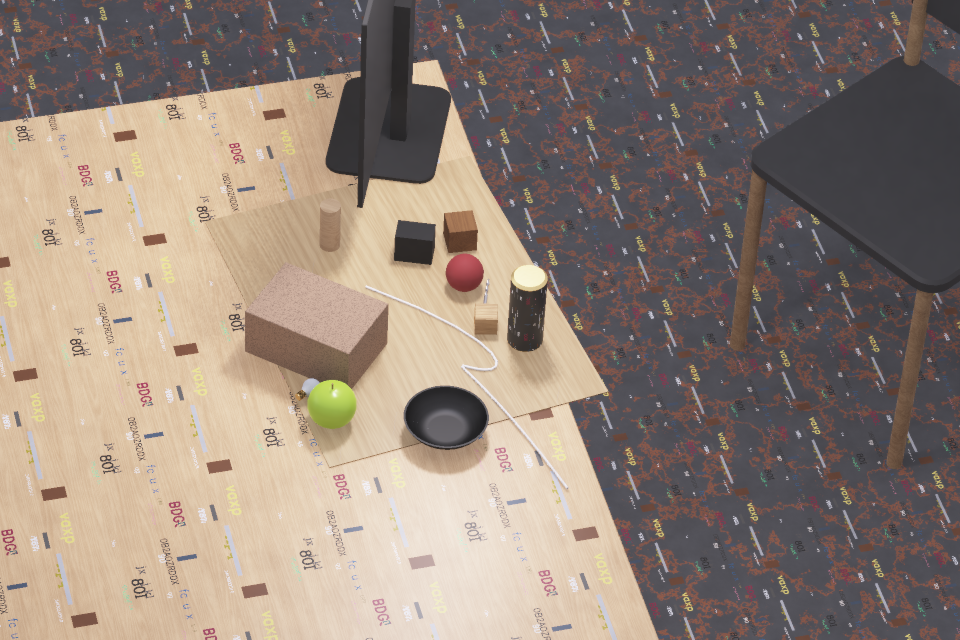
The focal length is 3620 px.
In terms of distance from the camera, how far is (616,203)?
6743mm

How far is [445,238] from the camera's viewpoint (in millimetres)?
5454

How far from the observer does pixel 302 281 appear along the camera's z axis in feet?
17.28

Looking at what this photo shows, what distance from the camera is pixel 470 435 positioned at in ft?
16.97

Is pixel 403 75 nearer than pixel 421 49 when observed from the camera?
Yes

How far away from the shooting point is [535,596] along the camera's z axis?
497.6cm

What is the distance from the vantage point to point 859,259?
6.66m

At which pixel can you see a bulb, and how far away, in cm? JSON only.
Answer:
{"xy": [306, 389], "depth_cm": 520.2}

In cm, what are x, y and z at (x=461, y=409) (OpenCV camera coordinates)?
(-2.7, 12.9, 520.4)

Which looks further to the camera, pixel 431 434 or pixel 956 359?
pixel 956 359

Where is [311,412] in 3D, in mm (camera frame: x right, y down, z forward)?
(-240, 132, 5151)

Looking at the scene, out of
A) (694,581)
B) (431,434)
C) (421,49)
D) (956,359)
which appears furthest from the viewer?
(421,49)

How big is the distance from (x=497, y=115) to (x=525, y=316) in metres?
1.70

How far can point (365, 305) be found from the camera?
523.8cm

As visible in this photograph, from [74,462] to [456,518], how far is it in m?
0.55

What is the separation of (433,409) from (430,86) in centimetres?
69.4

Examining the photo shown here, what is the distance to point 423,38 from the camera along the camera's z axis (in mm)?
7050

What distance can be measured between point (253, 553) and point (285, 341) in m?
0.36

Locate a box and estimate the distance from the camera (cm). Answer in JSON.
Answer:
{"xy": [316, 326], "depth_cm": 520.4}
